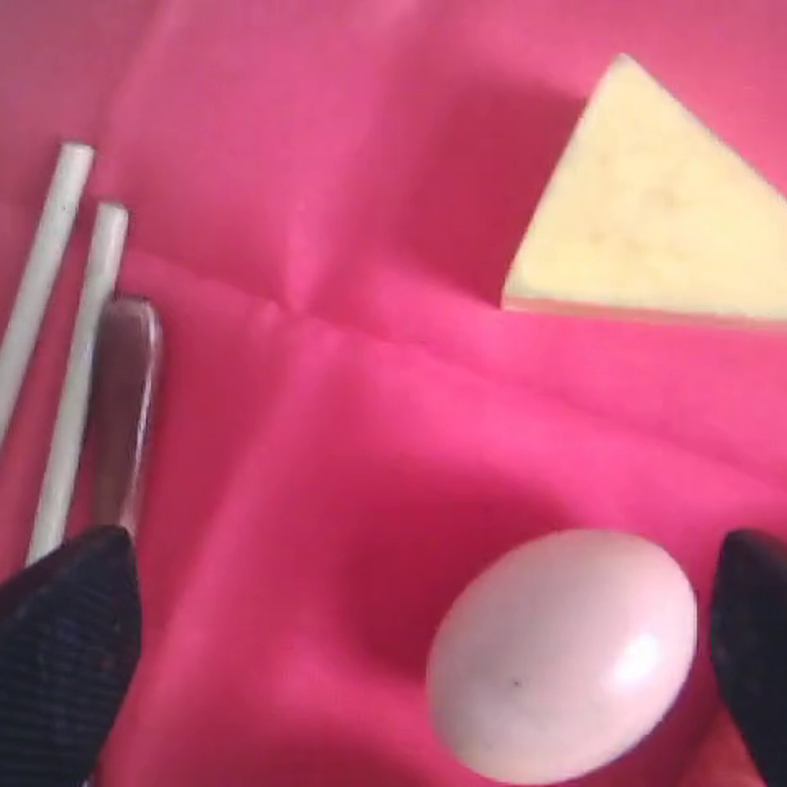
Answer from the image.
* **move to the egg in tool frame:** Right 2.3 cm; down 2.4 cm; forward 1.5 cm.
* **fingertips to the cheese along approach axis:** 4.2 cm.
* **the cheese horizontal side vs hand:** Right.
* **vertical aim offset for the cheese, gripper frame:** Up 4.6 cm.
